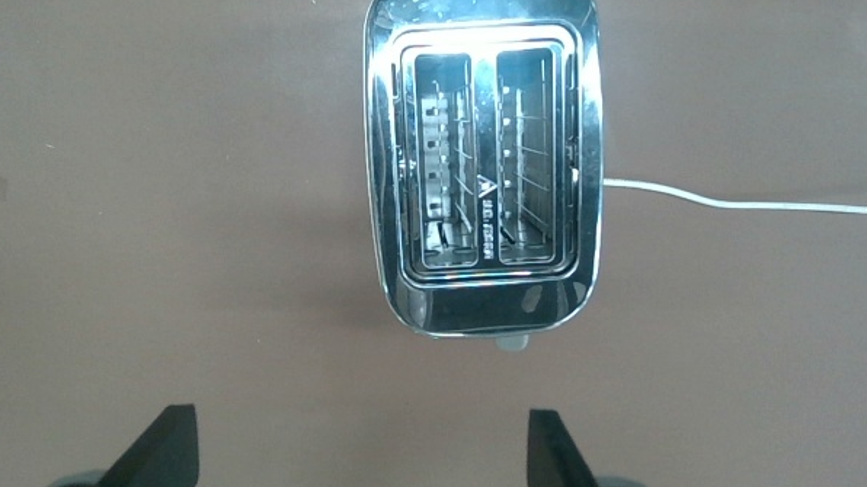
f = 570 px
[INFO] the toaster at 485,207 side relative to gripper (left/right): right
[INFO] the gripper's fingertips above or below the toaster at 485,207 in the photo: below
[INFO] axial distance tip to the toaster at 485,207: 0.217 m
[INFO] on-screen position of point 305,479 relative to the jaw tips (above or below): below
